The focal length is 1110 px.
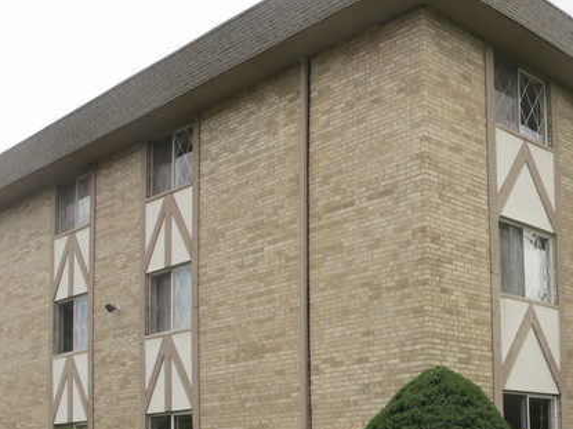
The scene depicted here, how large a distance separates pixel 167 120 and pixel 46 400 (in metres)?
7.61

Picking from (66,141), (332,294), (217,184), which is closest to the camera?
(332,294)

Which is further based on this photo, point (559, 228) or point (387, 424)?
point (559, 228)

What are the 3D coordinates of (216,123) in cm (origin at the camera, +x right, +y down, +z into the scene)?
(-128, -169, 2073)

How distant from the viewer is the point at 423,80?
1610cm

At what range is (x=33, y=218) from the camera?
1064 inches

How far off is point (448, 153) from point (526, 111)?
2863 mm

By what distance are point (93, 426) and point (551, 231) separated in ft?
34.4

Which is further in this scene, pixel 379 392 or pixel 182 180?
pixel 182 180

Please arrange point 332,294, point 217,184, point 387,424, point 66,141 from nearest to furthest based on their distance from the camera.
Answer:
point 387,424
point 332,294
point 217,184
point 66,141

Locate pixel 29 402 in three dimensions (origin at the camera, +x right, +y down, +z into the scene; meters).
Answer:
(-5.77, 4.25, 26.14)

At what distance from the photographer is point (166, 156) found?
2244 cm

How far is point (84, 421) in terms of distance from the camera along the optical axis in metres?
23.8

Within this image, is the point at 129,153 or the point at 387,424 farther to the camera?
the point at 129,153

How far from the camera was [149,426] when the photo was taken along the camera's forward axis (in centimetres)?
2161

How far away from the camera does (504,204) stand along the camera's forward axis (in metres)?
17.3

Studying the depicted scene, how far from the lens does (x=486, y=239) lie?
1675 cm

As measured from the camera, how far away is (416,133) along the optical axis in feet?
52.7

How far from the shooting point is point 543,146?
18.4 m

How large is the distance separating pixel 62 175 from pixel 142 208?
12.6ft

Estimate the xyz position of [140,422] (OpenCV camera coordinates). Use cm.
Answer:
(-276, 397, 2176)

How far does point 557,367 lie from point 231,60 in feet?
24.6

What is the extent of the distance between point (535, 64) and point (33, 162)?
12.1 meters
